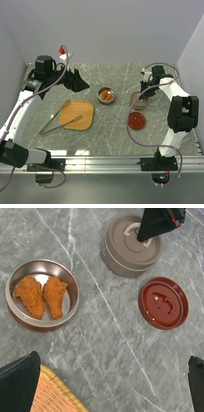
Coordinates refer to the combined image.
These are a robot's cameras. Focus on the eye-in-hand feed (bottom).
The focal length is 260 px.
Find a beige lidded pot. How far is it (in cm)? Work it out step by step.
Pixel: (131, 244)
Edges: (109, 226), (148, 268)
Size in the image = √((148 − 109)² + (268 − 226)²) = 57 px
Real size ≈ 11.0 cm
Distance = focal length × real size ÷ size in the image = 260 × 11.0 ÷ 57 = 50.2 cm
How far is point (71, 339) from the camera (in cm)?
46.5
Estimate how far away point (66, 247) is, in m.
0.51
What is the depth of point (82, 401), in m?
0.44
